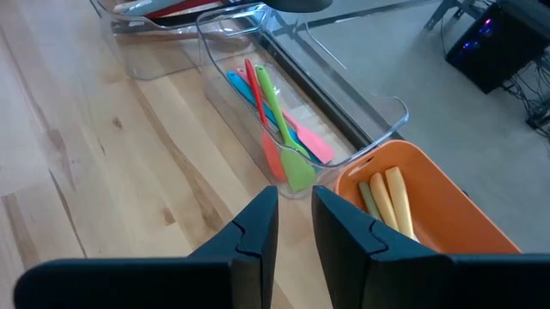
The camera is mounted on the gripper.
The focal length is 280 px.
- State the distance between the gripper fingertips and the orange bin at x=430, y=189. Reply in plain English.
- Estimated at 30.2cm.
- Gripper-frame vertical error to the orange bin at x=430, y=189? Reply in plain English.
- Move the gripper 10.9cm down.
